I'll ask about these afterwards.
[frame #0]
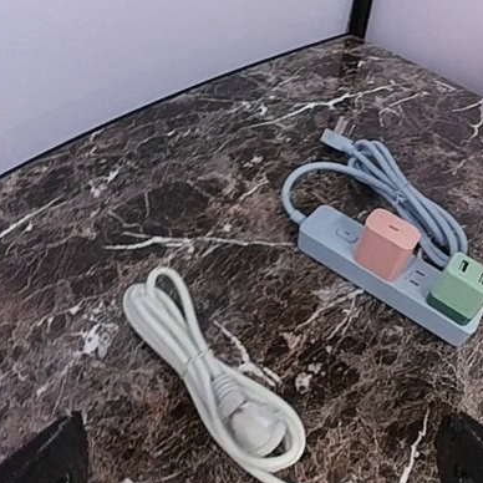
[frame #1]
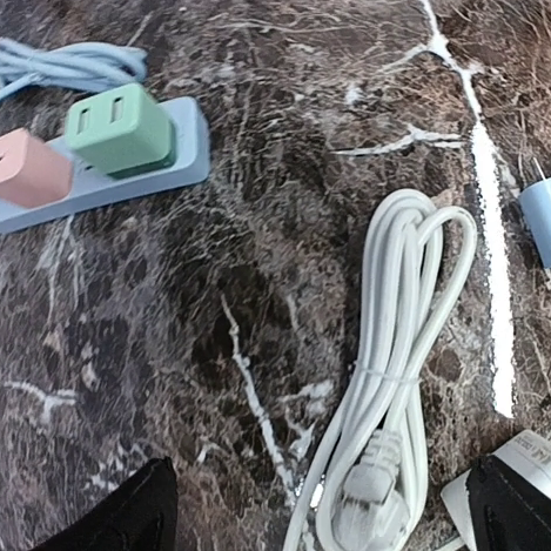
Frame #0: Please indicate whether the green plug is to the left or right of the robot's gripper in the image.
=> Right
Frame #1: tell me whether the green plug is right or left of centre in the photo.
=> Left
